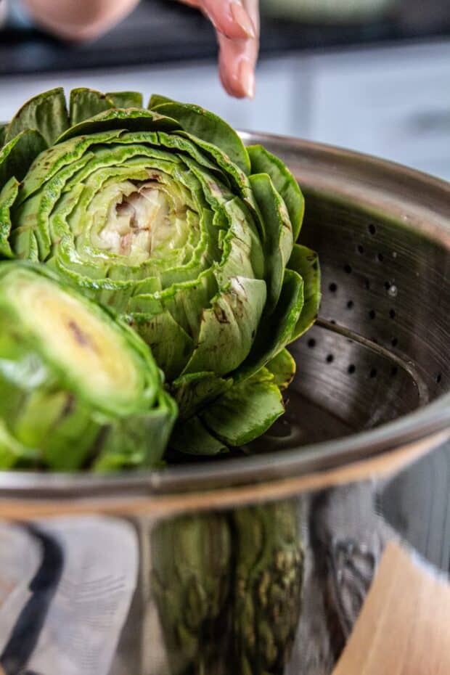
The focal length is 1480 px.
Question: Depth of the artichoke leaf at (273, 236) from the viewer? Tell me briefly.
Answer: The artichoke leaf at (273, 236) has a depth from the camera of 52.6 cm.

